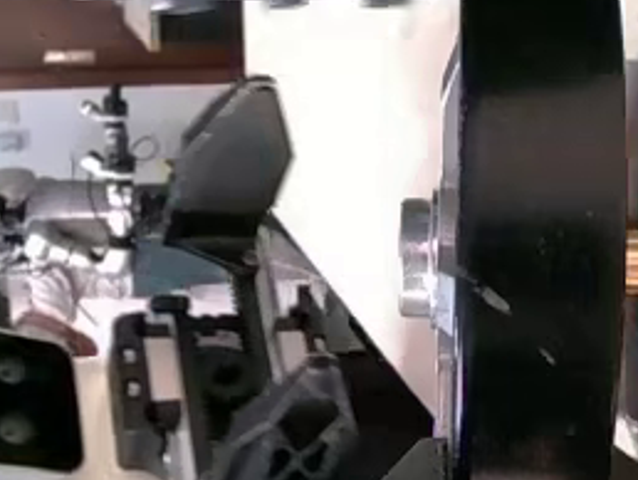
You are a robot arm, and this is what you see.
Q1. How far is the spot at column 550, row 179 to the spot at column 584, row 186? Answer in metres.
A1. 0.003 metres

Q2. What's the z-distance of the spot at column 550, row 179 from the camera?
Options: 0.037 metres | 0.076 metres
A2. 0.076 metres

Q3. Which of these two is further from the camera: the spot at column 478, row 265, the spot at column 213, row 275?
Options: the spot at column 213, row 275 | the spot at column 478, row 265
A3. the spot at column 213, row 275

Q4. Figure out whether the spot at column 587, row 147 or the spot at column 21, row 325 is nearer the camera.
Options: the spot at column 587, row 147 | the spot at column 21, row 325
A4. the spot at column 587, row 147

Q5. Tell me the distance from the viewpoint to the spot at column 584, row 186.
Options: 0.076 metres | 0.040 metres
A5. 0.076 metres

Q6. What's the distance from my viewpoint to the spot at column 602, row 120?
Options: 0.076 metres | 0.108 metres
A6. 0.076 metres

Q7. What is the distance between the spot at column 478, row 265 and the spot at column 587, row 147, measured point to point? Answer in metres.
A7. 0.013 metres

